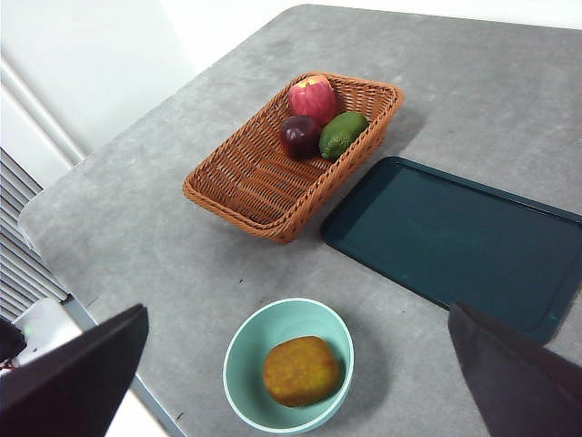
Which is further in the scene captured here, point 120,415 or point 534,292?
point 120,415

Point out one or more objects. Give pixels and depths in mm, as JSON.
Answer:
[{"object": "dark red fruit", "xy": [299, 136], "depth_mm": 562}, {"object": "plate", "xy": [446, 238], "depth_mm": 461}, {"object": "green fruit", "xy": [341, 133], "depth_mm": 543}, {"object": "mint-teal bowl", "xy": [245, 350], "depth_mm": 404}, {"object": "red apple", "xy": [313, 98], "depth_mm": 592}, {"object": "golden fruit", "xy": [299, 370], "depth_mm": 371}]

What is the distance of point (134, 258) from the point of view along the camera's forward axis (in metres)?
0.58

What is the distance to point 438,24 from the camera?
76.5 centimetres

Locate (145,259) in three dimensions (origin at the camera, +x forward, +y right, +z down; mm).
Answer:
(575, -213, 59)

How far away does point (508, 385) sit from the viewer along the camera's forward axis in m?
0.09

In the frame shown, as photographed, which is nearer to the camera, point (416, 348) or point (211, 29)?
point (416, 348)

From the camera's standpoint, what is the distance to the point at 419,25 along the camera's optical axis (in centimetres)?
78.3

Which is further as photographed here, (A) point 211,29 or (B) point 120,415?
(A) point 211,29

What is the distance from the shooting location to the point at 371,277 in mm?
459

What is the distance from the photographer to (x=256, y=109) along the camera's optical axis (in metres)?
0.75

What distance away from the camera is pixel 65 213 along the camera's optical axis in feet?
2.28

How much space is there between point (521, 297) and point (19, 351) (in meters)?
0.59

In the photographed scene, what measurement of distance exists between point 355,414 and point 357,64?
0.60 metres

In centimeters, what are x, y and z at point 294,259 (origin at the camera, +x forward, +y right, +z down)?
(50.4, -0.5, 5.3)

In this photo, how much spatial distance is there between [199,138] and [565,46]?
1.985 ft

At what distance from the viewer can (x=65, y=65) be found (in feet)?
4.20
